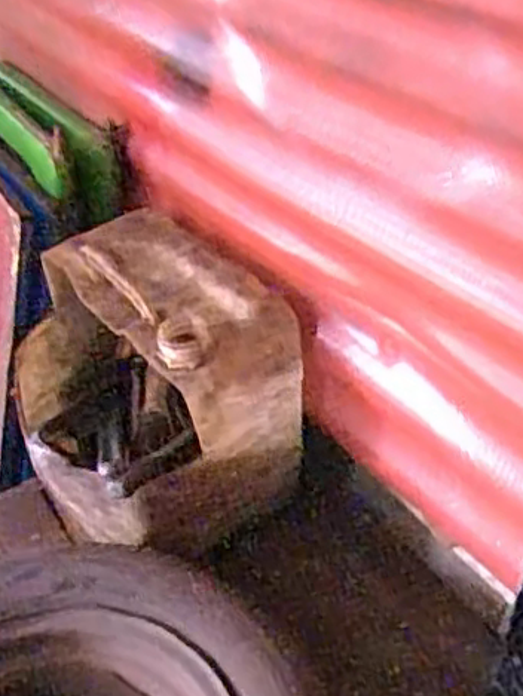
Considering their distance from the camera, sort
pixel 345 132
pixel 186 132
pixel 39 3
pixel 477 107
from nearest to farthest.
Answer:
1. pixel 477 107
2. pixel 345 132
3. pixel 186 132
4. pixel 39 3

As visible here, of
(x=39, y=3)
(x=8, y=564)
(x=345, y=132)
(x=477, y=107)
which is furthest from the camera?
(x=39, y=3)

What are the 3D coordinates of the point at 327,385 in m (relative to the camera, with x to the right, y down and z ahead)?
(0.067, 0.039, 0.967)

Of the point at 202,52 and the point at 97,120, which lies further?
the point at 97,120

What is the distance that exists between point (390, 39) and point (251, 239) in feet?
0.989

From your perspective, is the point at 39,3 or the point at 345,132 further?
the point at 39,3

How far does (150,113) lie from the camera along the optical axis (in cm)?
102.9

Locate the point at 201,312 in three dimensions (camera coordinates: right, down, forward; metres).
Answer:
(-0.062, -0.036, 0.930)

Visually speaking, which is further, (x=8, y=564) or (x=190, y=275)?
(x=190, y=275)

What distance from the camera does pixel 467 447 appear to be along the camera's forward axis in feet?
2.854

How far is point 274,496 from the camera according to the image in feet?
3.367

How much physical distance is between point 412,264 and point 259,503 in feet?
1.150

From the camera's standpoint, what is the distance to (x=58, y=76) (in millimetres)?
1177

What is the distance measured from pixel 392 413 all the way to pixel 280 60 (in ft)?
1.169

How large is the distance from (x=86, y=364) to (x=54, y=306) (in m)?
0.076

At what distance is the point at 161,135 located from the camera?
102.6 cm

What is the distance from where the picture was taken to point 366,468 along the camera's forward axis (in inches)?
38.70

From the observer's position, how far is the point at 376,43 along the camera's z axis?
28.21 inches

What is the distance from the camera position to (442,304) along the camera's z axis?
81.6 cm

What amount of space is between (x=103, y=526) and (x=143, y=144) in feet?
1.450

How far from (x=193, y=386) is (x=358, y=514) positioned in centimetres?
26.3

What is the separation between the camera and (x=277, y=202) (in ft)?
2.977

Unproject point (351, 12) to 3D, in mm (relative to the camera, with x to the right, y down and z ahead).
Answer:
(65, -251, 712)
